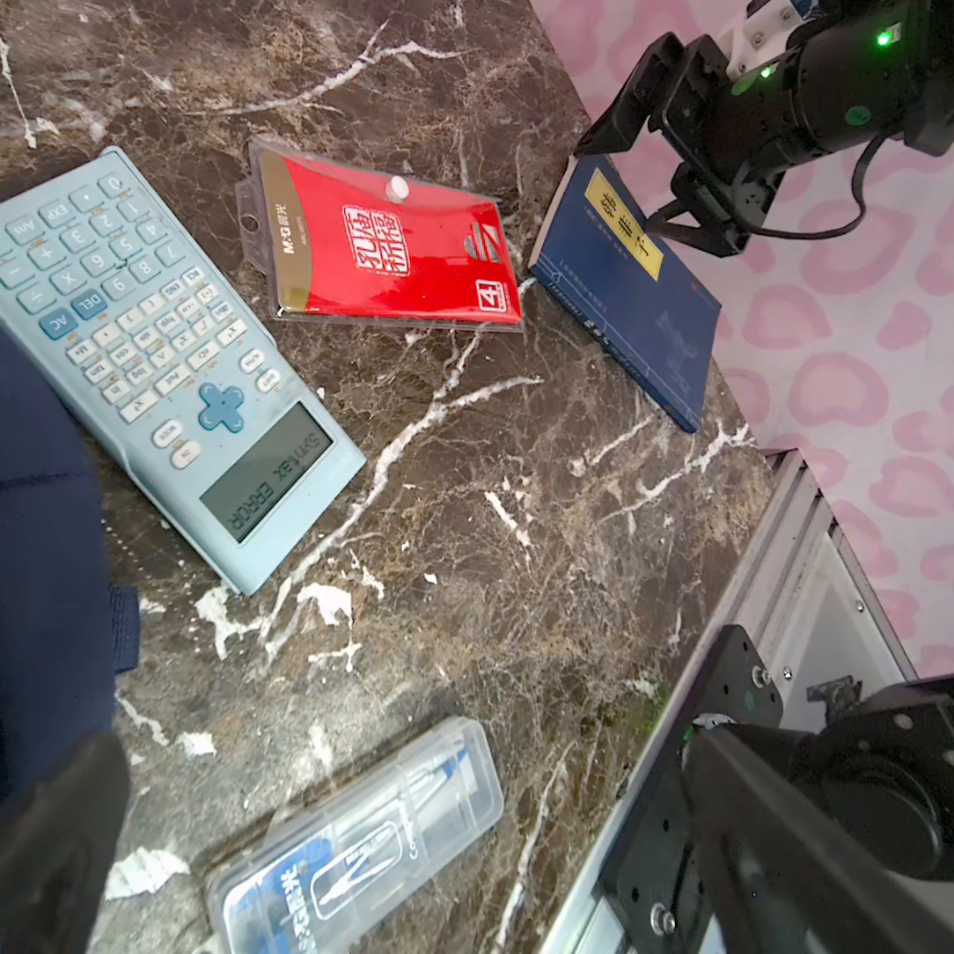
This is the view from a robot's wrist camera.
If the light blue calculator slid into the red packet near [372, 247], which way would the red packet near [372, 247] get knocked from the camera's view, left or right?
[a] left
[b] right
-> b
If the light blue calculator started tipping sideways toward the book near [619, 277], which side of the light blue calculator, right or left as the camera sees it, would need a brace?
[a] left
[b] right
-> b
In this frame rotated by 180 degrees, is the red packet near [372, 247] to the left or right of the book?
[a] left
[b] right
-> b
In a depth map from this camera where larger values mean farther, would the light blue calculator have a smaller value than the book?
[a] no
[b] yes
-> b
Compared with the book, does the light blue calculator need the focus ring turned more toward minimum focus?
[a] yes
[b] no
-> a
